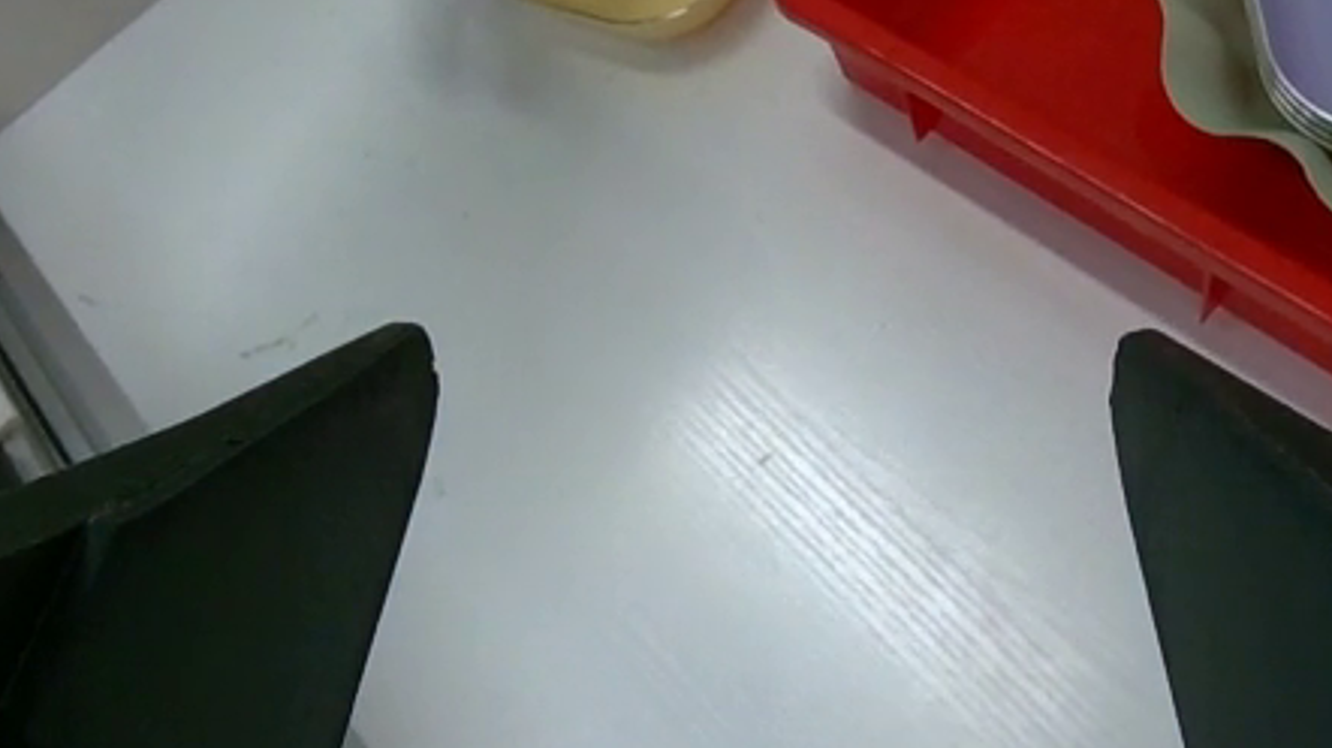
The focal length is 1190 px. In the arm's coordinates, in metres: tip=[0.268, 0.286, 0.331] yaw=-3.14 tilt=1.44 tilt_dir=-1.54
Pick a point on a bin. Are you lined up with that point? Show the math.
Bin: at (1029, 4)
Where the gripper would land if lowered vertically: (1013, 729)
Gap right in the picture ≈ 0.034 m
Gap up in the picture ≈ 0.309 m
Picture right, in the arm's axes = (cos(yaw), sin(yaw)) = (cos(-3.14), sin(-3.14)) = (-1.000, -0.002)
Picture up, in the arm's axes = (-sin(yaw), cos(yaw)) = (0.002, -1.000)
Move = gap right * picture right + gap up * picture up = 0.034 * (-1.000, -0.002) + 0.309 * (0.002, -1.000) = (-0.033, -0.309) m
Target = tip + move = (0.268, 0.286) + (-0.033, -0.309) = (0.235, -0.023) m
Distance to move = sqrt((-0.033)^2 + (-0.309)^2) = 0.311 m
Lined up (within 0.02 m)? 0.311 >= 0.02, so no
